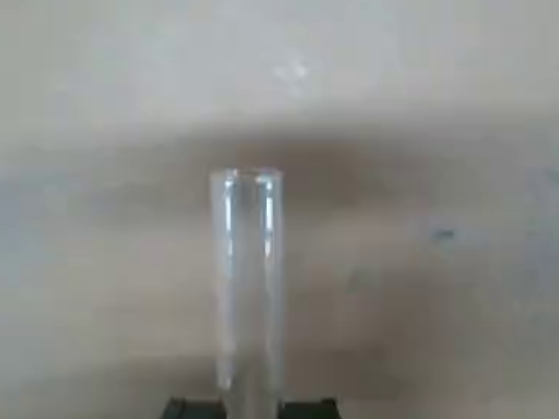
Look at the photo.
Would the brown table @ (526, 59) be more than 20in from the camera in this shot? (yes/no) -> No.
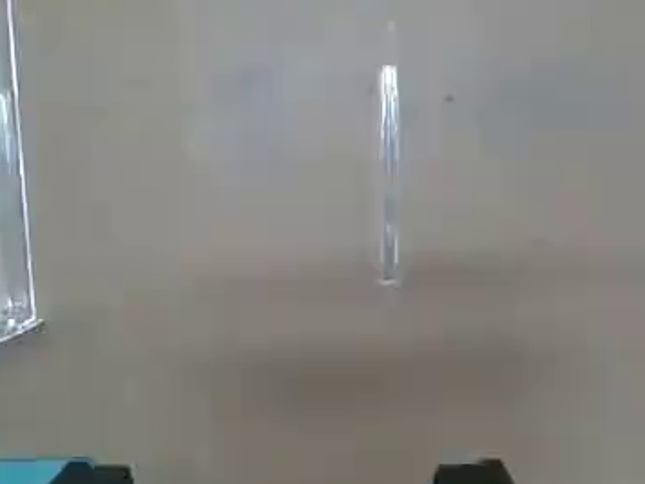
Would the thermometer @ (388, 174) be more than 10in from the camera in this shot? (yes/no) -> Yes.
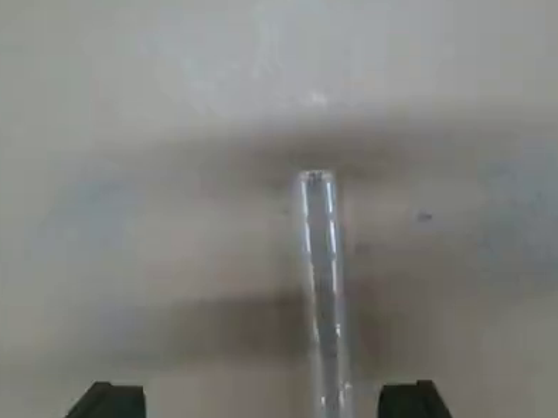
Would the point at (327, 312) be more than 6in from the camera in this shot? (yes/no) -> Yes.
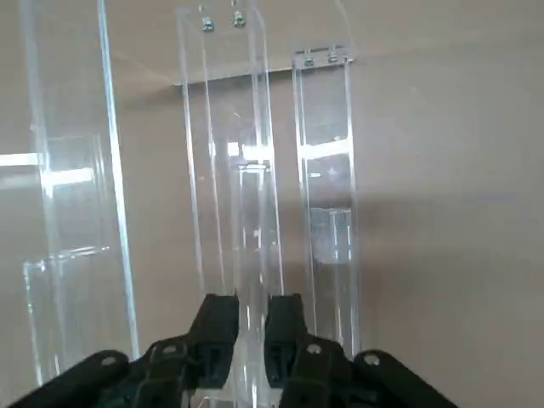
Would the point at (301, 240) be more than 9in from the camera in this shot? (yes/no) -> Yes.
